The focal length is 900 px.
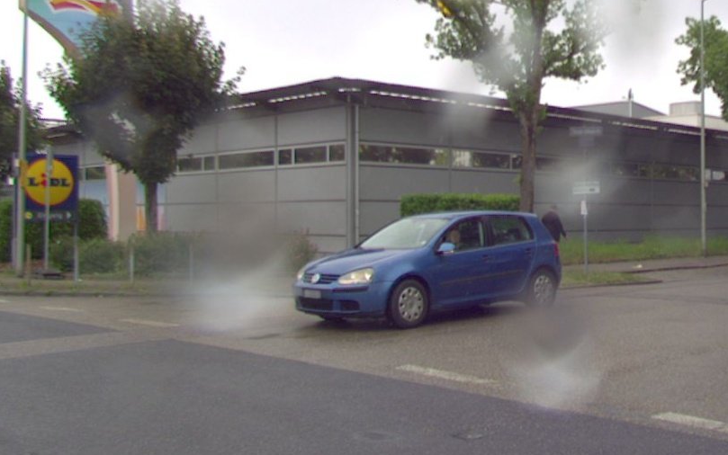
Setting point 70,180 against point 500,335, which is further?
point 70,180

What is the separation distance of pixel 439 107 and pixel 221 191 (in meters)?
8.31

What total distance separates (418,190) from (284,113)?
4884 millimetres

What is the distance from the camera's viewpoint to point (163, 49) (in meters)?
22.7

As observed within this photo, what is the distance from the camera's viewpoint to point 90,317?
13435 millimetres

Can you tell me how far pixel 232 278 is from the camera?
67.4 feet

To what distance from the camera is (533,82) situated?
18633 millimetres

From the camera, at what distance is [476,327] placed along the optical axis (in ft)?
36.7

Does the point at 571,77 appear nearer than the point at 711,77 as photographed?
Yes

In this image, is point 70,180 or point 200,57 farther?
point 70,180

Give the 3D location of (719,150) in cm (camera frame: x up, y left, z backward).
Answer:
(339, -1605, -3854)

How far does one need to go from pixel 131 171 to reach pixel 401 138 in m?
7.76

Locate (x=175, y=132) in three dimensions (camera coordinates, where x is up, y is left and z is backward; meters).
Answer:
(2.25, 4.40, -23.07)

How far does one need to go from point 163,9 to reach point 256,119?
23.1ft

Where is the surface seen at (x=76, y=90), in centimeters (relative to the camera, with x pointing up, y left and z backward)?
(315, 654, -2282)

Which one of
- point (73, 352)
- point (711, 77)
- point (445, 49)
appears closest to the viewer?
point (73, 352)

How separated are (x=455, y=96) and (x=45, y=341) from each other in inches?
727

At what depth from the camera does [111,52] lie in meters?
22.3

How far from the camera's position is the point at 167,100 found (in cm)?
2276

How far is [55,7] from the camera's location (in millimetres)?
26021

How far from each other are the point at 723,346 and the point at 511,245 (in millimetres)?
3928

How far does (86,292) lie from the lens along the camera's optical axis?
18550mm

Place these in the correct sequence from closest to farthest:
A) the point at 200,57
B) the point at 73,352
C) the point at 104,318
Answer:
1. the point at 73,352
2. the point at 104,318
3. the point at 200,57
